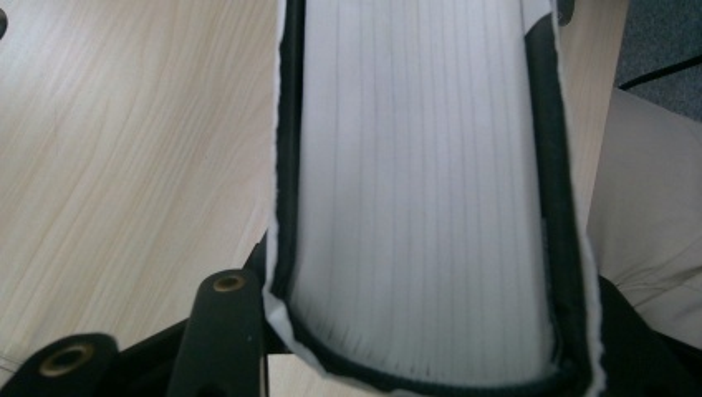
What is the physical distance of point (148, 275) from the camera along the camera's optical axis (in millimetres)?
252

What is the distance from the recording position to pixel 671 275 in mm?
308

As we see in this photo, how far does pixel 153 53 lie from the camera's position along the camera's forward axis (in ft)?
0.961

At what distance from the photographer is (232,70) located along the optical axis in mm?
288

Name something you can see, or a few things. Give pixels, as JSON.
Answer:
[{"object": "page block", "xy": [414, 166]}]

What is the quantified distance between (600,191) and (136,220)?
385mm

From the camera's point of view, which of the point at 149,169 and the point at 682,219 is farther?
the point at 682,219

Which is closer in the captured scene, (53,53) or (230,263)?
(230,263)

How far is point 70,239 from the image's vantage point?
0.849 ft

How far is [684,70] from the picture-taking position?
1000mm

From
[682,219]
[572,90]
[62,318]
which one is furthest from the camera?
[682,219]

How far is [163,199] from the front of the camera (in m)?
0.264

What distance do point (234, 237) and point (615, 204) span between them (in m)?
0.326

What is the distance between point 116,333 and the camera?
0.798 feet

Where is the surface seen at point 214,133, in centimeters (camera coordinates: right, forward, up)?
(-10.5, 27.6, 5.1)

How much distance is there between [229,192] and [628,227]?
1.124 feet

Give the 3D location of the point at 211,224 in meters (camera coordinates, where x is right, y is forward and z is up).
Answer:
(-0.101, 0.259, -0.018)
